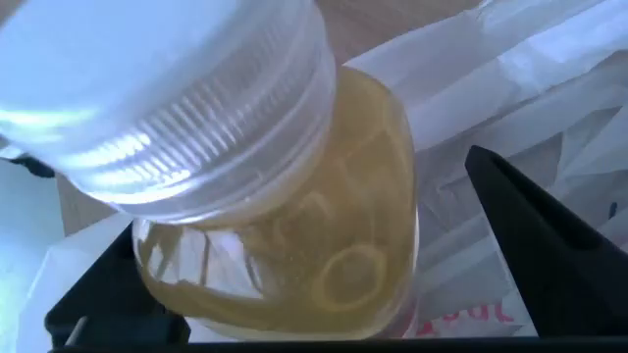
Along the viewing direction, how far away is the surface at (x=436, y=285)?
17.2 cm

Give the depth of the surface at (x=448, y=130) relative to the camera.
19.6 cm

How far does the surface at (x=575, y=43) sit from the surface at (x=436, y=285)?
16.4 cm

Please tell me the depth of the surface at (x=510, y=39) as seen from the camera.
20.5 cm

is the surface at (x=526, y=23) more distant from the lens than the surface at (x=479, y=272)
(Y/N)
Y

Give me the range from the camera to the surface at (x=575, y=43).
18.8 cm

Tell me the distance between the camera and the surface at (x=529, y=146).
19.1 cm

